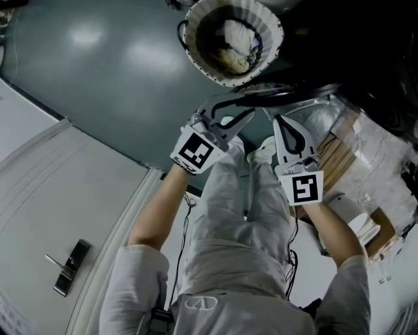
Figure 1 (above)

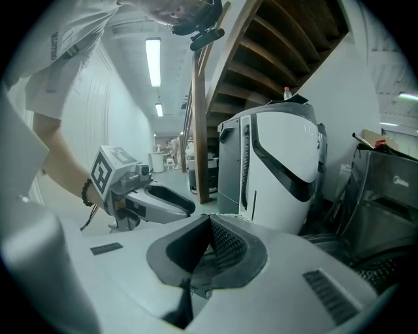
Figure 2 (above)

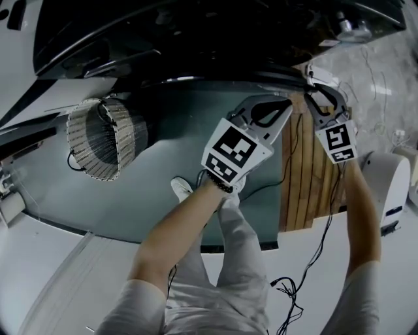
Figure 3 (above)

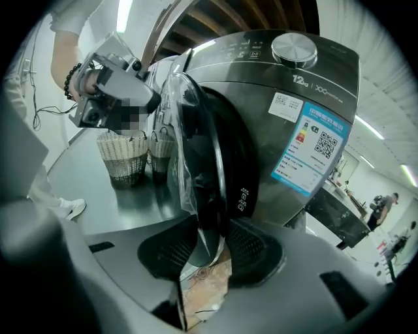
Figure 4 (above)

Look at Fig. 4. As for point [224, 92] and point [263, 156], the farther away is point [224, 92].
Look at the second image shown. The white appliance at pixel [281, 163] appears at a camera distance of 0.397 m.
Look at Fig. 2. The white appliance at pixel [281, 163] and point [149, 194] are 0.506 m apart.
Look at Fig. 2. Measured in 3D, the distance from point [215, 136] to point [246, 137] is 1.133 m.
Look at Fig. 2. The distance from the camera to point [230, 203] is 0.736 m.
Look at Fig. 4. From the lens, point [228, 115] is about 0.156 m away.
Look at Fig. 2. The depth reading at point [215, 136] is 1.602 m.
